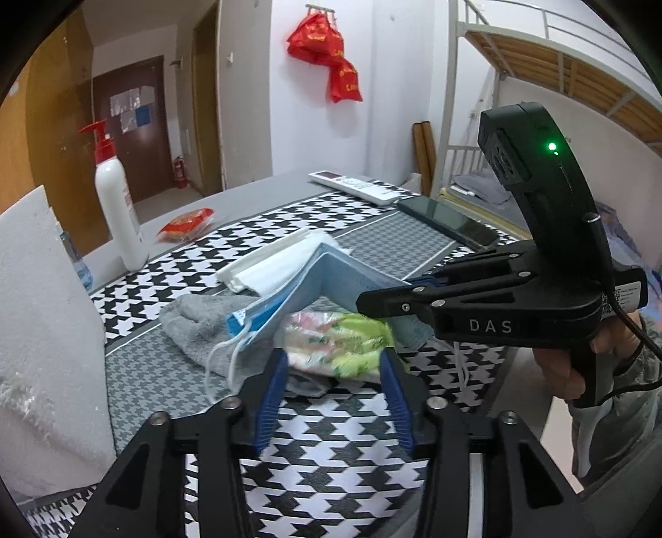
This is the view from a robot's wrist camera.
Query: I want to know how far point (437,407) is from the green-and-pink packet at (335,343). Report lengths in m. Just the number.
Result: 0.085
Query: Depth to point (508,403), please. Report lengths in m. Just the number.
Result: 0.144
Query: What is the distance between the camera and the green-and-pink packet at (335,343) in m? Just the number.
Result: 0.150
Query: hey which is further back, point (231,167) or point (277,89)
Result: point (231,167)
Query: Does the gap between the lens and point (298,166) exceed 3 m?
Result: no
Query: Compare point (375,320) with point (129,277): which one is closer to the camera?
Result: point (375,320)
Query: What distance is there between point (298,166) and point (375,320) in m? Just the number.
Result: 1.406
